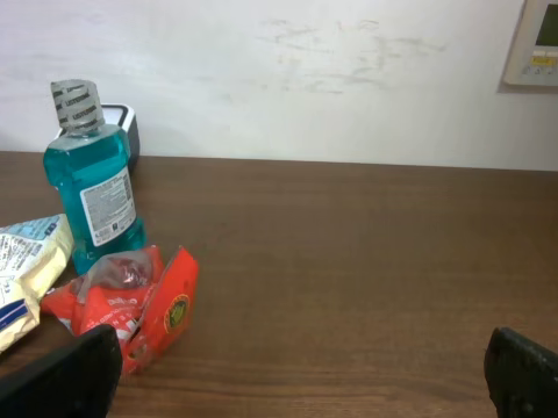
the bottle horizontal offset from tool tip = 0.173 m to the left
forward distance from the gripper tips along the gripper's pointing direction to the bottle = 0.216 m
